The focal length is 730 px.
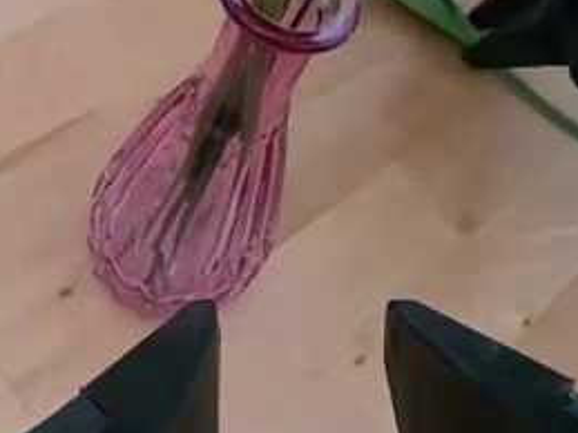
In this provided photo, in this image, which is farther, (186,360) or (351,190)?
(351,190)

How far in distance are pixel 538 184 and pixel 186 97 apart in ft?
0.733

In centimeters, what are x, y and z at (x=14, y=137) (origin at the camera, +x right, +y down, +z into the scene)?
(-11.2, -3.2, 28.7)

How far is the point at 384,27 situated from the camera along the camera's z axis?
383 mm

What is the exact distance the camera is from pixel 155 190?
0.233 metres

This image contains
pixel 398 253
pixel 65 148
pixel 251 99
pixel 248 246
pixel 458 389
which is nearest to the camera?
pixel 458 389

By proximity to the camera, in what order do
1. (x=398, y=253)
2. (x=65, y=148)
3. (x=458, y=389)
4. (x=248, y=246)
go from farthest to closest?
(x=398, y=253)
(x=65, y=148)
(x=248, y=246)
(x=458, y=389)

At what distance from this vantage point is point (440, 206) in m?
0.344

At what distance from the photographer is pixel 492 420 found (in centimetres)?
7.3

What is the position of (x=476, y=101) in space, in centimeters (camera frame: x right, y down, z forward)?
(9.6, -5.9, 38.2)

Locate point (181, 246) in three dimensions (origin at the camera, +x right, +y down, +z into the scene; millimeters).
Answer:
(-37, 10, 243)

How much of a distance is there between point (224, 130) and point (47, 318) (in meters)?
0.111

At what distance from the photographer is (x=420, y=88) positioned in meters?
0.373

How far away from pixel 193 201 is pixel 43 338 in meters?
0.082

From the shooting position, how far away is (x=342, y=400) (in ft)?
0.937

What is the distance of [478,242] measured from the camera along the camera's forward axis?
0.342 metres

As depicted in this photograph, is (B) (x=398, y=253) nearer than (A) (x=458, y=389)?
No

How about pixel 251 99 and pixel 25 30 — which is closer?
pixel 251 99

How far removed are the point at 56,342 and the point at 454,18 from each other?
0.274m

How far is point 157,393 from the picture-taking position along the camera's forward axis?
7.4 centimetres

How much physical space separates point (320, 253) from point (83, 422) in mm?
245

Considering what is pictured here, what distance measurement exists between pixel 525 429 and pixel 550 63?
0.325m

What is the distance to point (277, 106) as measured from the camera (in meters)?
0.194
